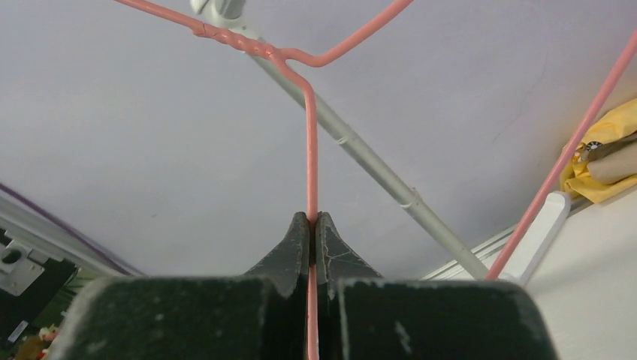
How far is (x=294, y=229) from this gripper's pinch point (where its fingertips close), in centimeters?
3.3

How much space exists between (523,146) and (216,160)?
1.636 feet

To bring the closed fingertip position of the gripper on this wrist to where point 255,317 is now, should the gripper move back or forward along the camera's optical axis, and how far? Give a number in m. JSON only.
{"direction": "back", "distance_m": 0.116}

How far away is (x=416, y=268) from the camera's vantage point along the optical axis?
67.4 centimetres

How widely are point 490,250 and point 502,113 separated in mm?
245

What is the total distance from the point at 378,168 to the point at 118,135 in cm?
40.8

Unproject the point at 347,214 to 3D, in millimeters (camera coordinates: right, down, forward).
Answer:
(55, 60, 593)

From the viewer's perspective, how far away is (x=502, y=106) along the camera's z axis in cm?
48.7

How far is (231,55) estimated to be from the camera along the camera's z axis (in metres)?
0.436

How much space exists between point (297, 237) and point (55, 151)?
590 mm

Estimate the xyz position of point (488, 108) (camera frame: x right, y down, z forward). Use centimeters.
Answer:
(26.0, -11.0, 48.8)

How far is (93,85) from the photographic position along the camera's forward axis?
1.508ft

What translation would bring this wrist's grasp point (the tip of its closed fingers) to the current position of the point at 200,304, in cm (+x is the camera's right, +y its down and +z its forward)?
(-1.0, -0.4, -11.7)

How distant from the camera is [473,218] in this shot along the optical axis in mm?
603

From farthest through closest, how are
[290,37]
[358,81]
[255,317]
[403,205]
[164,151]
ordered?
[164,151]
[358,81]
[290,37]
[403,205]
[255,317]

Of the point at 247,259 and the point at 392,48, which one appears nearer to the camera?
the point at 392,48

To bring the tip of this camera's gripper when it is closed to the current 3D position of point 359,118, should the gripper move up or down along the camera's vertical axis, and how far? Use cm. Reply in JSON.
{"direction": "up", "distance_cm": 11.1}

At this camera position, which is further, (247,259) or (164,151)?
(247,259)

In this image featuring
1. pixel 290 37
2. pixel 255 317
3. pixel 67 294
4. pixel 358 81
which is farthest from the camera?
pixel 67 294

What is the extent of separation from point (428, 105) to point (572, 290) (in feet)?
1.050

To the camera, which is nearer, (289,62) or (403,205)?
(403,205)

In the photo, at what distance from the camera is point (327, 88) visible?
46.5 cm

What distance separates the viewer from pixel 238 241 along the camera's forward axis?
2.059ft

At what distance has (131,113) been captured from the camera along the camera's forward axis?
1.583ft

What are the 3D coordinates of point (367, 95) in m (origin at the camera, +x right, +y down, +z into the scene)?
(0.074, -0.125, 0.473)

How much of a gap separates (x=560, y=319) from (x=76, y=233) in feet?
2.679

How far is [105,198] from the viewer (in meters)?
0.573
